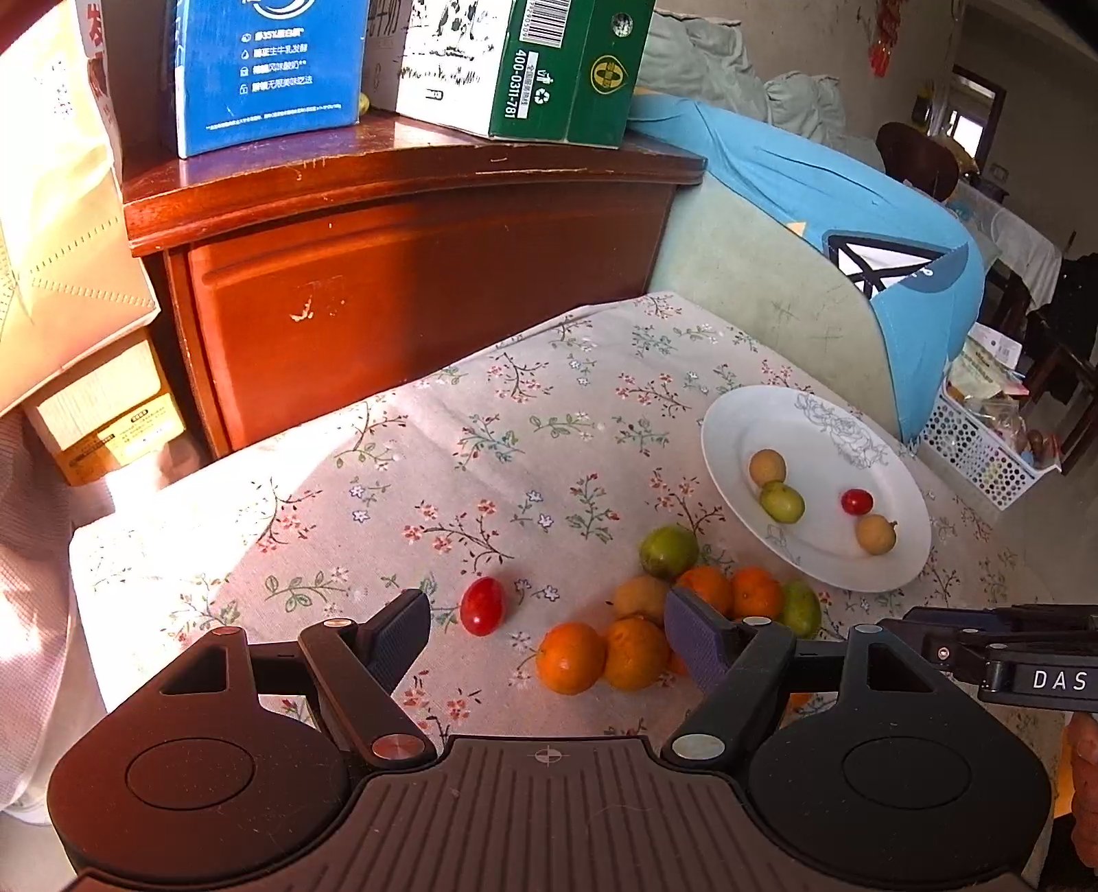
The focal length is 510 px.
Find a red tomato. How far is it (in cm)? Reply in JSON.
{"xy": [482, 606], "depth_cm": 22.7}
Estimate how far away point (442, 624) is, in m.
0.23
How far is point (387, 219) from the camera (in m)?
0.27
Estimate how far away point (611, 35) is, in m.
0.25
